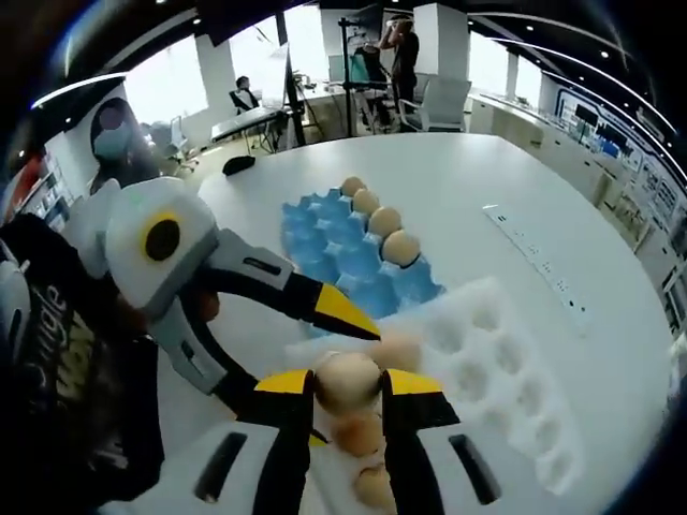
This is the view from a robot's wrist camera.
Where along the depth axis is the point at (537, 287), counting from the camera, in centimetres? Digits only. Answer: 24.2
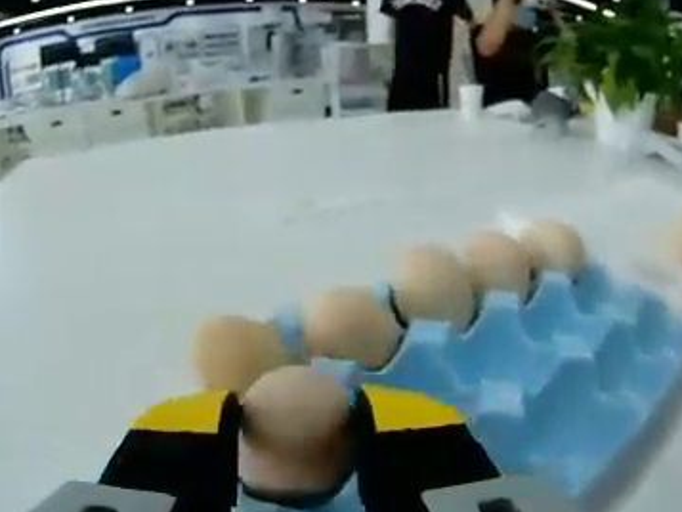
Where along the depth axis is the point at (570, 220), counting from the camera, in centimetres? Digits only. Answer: 29.5
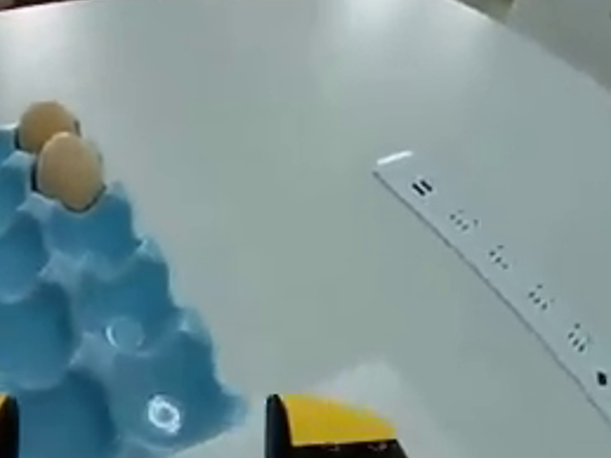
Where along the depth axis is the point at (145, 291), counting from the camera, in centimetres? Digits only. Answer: 22.2
